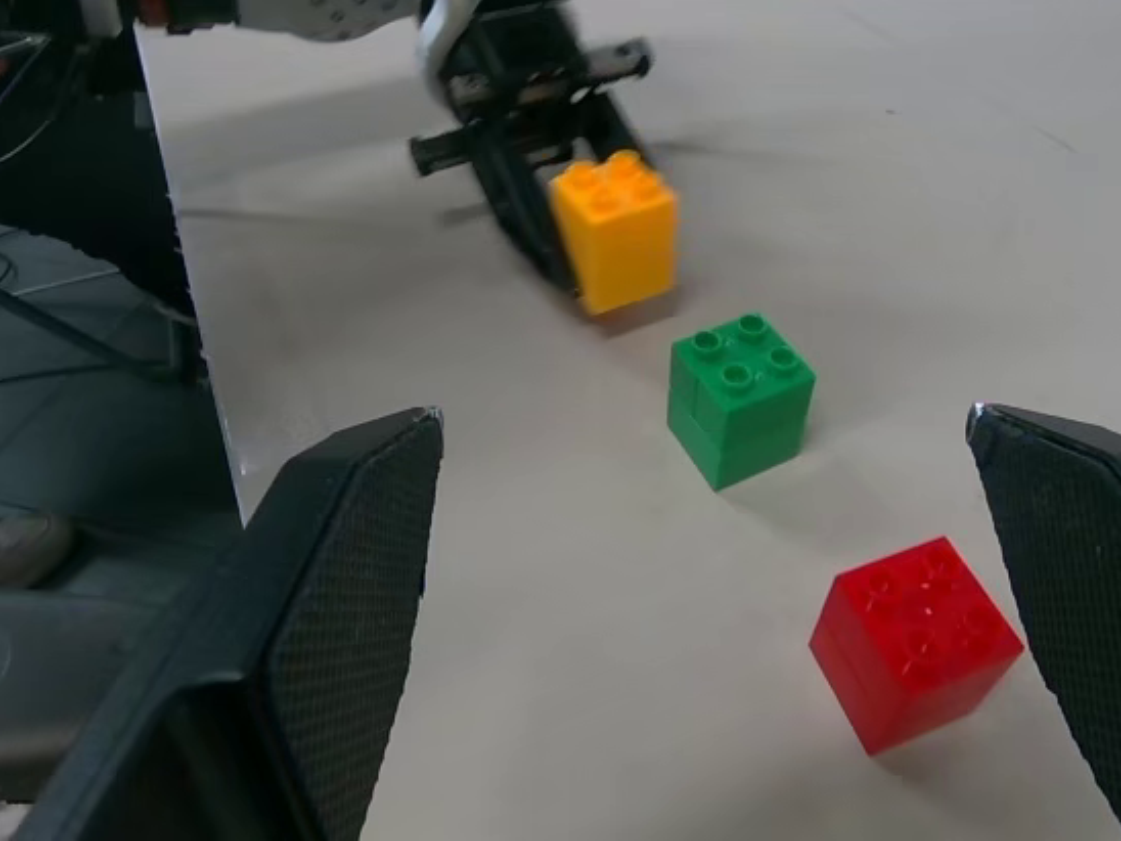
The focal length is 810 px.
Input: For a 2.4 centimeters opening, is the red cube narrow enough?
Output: no
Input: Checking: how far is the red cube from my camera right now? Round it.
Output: around 17 centimeters
